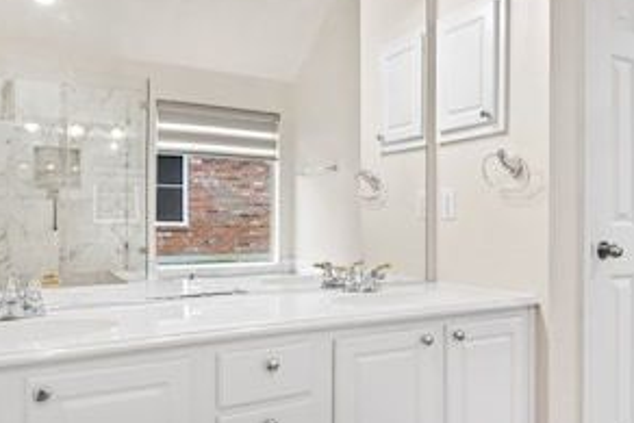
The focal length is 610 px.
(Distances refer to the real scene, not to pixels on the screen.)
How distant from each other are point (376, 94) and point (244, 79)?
57 centimetres

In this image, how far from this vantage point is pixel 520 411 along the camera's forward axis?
2.02 m

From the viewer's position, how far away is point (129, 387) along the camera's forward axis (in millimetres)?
1405

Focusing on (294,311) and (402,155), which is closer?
(294,311)

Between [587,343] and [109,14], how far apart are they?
6.32 feet

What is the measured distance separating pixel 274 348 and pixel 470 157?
118cm

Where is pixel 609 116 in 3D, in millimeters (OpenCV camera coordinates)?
(1073, -349, 2151)

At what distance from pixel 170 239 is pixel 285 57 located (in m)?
0.78

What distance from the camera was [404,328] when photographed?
5.89 feet

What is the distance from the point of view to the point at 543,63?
202cm

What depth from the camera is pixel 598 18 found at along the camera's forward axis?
2120 mm

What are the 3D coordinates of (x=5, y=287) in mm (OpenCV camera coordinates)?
(-862, 215, 1797)

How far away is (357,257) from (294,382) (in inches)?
34.7

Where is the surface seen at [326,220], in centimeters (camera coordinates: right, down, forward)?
(5, 3, 234)

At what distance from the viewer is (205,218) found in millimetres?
2123

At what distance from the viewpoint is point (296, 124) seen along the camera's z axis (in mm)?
2268

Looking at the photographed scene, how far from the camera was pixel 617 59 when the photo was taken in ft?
7.16

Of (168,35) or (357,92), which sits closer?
(168,35)

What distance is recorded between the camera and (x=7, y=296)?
1.74 m

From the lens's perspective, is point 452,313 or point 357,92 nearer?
point 452,313

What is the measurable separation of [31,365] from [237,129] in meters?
1.09
